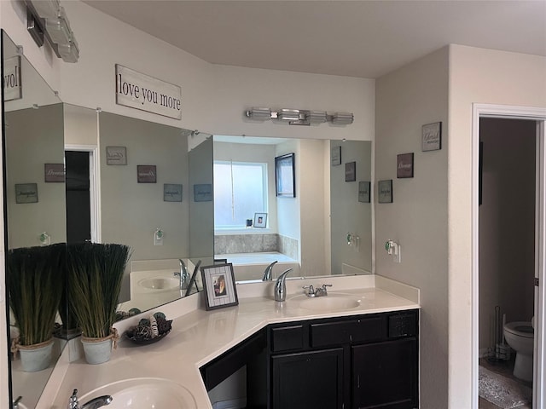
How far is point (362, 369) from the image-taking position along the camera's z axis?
2.46 metres

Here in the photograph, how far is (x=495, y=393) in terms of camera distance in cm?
289

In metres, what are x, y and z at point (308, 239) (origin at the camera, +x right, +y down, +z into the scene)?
(0.27, 0.27, 2.92)

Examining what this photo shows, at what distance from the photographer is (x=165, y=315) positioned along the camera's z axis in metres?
2.25

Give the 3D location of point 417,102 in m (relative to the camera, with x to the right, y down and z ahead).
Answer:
(0.95, -0.67, 2.55)

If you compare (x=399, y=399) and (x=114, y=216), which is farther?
(x=399, y=399)

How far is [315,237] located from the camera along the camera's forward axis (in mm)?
2938

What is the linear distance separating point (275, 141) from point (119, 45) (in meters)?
1.24

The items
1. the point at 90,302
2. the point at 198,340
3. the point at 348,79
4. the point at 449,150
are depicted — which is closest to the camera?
the point at 90,302

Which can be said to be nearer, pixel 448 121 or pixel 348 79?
pixel 448 121

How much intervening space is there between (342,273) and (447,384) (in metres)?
1.00

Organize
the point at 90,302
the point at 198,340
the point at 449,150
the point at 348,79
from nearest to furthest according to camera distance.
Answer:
the point at 90,302 < the point at 198,340 < the point at 449,150 < the point at 348,79

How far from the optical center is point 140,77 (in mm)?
2041

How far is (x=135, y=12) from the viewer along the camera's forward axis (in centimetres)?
184

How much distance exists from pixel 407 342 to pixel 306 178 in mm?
1327

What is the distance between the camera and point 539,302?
8.35 ft

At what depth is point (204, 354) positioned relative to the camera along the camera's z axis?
1.75 meters

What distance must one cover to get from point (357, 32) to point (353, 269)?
1.72 m

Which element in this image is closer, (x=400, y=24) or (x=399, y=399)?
(x=400, y=24)

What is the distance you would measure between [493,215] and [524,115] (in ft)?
4.32

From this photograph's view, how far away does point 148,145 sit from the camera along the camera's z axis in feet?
6.99

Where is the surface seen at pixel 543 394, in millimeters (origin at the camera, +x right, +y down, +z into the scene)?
(1781, 1258, 2555)

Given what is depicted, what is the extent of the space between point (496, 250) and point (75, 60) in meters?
3.57
